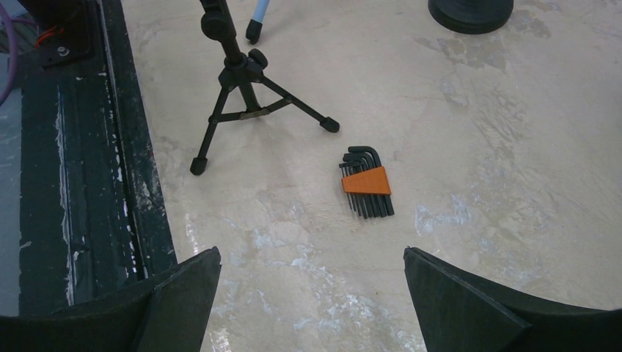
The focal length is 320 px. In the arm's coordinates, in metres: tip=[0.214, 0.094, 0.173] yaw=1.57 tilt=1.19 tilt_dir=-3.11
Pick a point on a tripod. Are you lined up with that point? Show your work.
Tripod: pixel (243, 72)
Going straight down, the gripper lands at: (325, 296)
Gap right in the image ≈ -0.075 m
Gap up in the image ≈ 0.204 m
Image right, in the arm's axes = (cos(yaw), sin(yaw)) = (cos(1.57), sin(1.57)) = (0.001, 1.000)
Image up, in the arm's axes = (-sin(yaw), cos(yaw)) = (-1.000, 0.001)
Move = gap right × image right + gap up × image up = -0.075 × (0.001, 1.000) + 0.204 × (-1.000, 0.001) = (-0.204, -0.075) m
Goal = tip + move = (0.214, 0.094) + (-0.204, -0.075) = (0.010, 0.019) m
Distance to move = √((-0.204)² + (-0.075)²) = 0.217 m
Lined up (within 0.02 m)? 0.217 ≥ 0.02, so no
